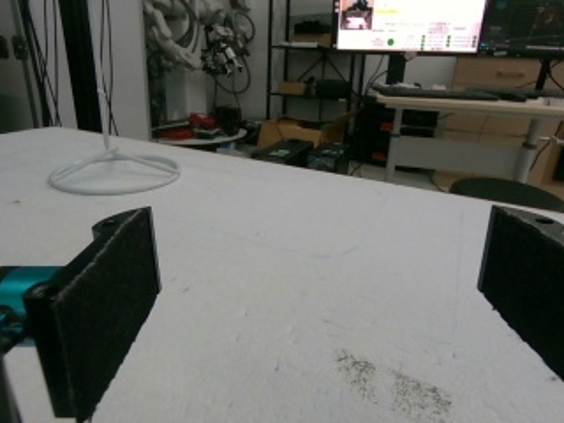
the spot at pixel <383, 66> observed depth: 2.982 m
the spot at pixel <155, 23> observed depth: 2.445 m
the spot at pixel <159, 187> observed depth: 0.394 m
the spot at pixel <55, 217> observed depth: 0.315 m
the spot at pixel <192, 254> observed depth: 0.269 m
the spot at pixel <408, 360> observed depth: 0.184 m
